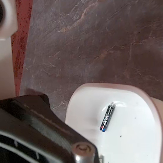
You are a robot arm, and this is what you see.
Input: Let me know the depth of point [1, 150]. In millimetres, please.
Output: ~115 millimetres.
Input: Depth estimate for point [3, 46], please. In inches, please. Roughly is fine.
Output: ~6 inches.
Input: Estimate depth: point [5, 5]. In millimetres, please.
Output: ~136 millimetres.
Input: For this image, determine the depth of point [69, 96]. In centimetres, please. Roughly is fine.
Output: ~43 centimetres.
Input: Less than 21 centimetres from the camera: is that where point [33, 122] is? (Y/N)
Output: Y.
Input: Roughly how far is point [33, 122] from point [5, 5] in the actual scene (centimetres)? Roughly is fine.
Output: ~7 centimetres.
